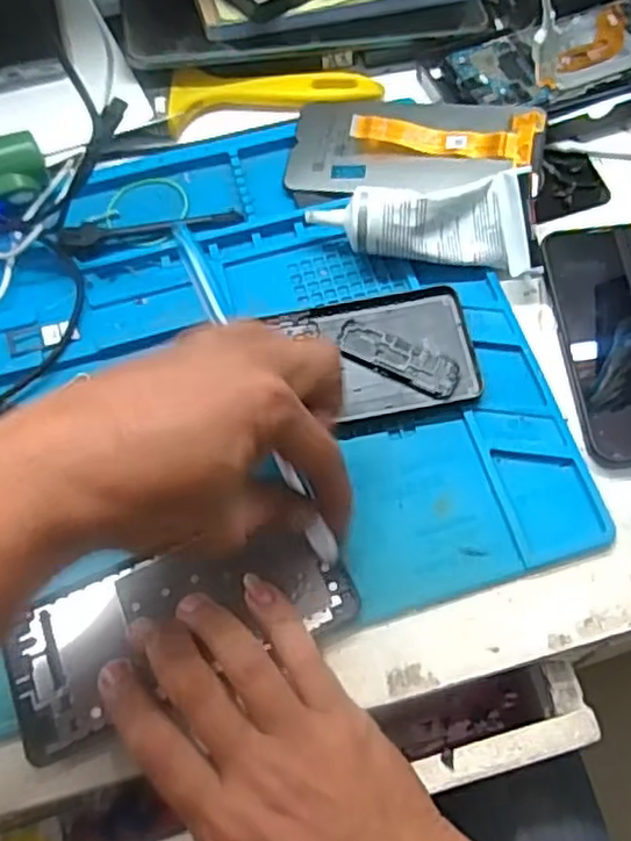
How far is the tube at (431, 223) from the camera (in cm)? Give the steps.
Endpoints: (306, 222), (526, 205)
True span ≈ 12.9 cm
Span in pixels = √((526 − 306)² + (222 − 205)²) = 221 px
Focal length ≈ 760 px
Distance from the camera = focal length × true span / span in pixels = 760 × 12.9 / 221 = 44.4 cm
